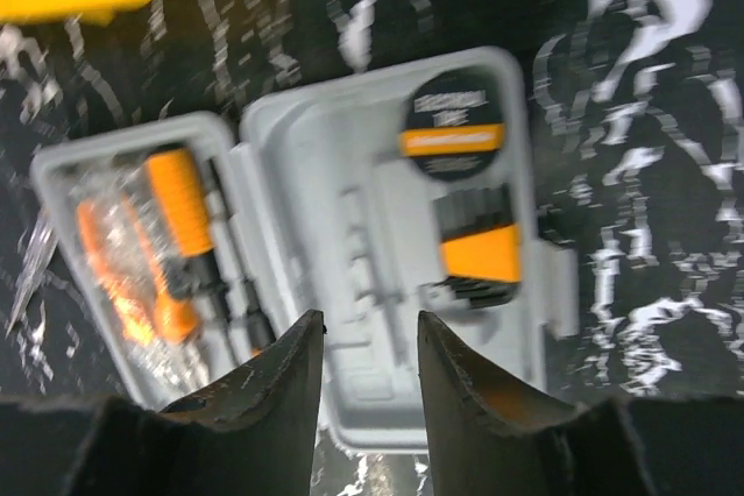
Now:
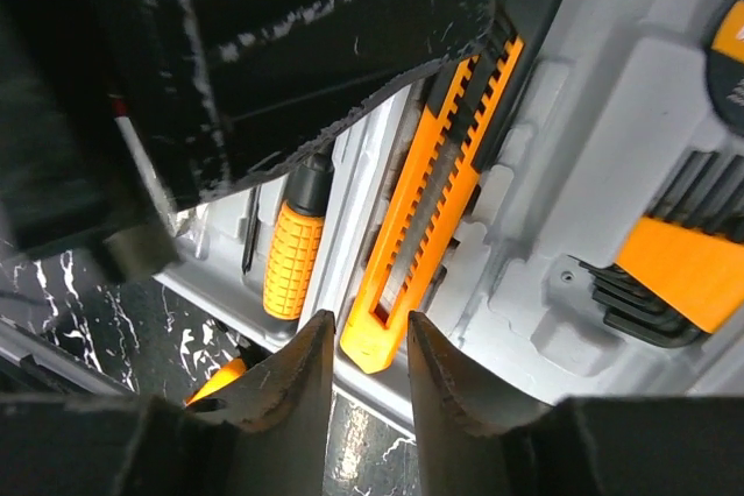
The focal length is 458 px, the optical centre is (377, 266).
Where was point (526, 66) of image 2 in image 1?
moved
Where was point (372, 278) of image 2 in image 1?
hidden
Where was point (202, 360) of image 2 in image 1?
hidden
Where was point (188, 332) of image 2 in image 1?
hidden
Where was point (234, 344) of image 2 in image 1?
hidden
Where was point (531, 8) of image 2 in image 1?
moved
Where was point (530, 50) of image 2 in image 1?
moved
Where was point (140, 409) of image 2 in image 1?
on the gripper
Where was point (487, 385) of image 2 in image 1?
on the gripper
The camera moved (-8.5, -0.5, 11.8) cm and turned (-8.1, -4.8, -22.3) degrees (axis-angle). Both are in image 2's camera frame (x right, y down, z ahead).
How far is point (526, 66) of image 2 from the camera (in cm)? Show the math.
In image 1: it moved, so can't triangulate
Depth by eye ≈ 12.7 cm
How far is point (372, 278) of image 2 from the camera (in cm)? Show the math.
In image 1: hidden, so can't triangulate
Depth by eye ≈ 16.9 cm
